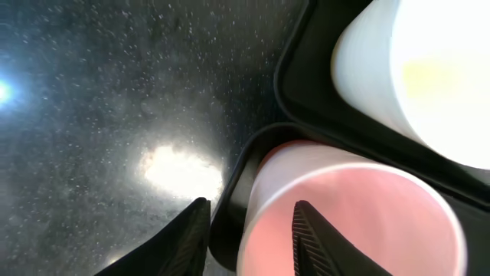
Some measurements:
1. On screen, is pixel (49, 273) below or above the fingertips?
Below
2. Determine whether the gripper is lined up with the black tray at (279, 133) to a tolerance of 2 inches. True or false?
True
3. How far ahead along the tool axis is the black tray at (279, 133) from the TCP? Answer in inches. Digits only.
2.8
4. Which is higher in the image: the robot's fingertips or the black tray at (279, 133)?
The black tray at (279, 133)
